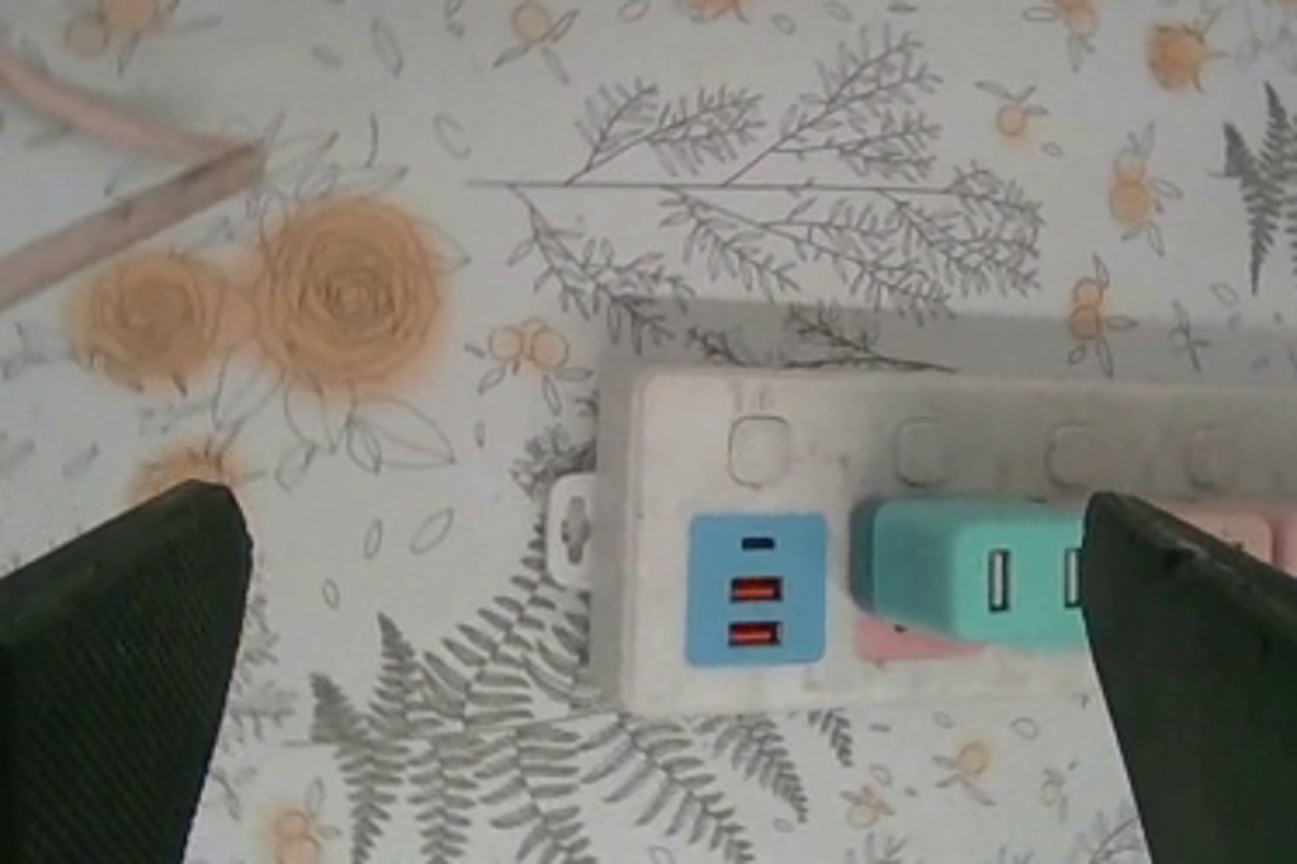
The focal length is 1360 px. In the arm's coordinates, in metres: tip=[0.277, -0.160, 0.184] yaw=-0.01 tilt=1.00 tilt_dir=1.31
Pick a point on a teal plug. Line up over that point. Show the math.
Teal plug: at (972, 567)
Spot straight below the gripper: (398, 481)
Error right in the picture ~ 0.102 m
Error up in the picture ~ -0.016 m
Picture right, in the arm's axes = (cos(yaw), sin(yaw)) = (cos(-0.01), sin(-0.01)) = (1.000, -0.010)
Picture up, in the arm's axes = (-sin(yaw), cos(yaw)) = (0.010, 1.000)
Move = error right * picture right + error up * picture up = 0.102 * (1.000, -0.010) + (-0.016) * (0.010, 1.000) = (0.102, -0.017) m
Target = tip + move = (0.277, -0.160) + (0.102, -0.017) = (0.379, -0.177) m
Distance to move = sqrt(0.102**2 + (-0.017)**2) = 0.103 m
Lined up to begin with (within 0.02 m)? 0.103 >= 0.02, so no
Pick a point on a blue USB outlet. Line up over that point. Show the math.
Blue USB outlet: at (754, 563)
Spot straight below the gripper: (398, 481)
Error right in the picture ~ 0.075 m
Error up in the picture ~ -0.018 m
Picture right, in the arm's axes = (cos(yaw), sin(yaw)) = (cos(-0.01), sin(-0.01)) = (1.000, -0.010)
Picture up, in the arm's axes = (-sin(yaw), cos(yaw)) = (0.010, 1.000)
Move = error right * picture right + error up * picture up = 0.075 * (1.000, -0.010) + (-0.018) * (0.010, 1.000) = (0.075, -0.019) m
Target = tip + move = (0.277, -0.160) + (0.075, -0.019) = (0.352, -0.179) m
Distance to move = sqrt(0.075**2 + (-0.019)**2) = 0.077 m
Lined up to begin with (within 0.02 m)? 0.077 >= 0.02, so no
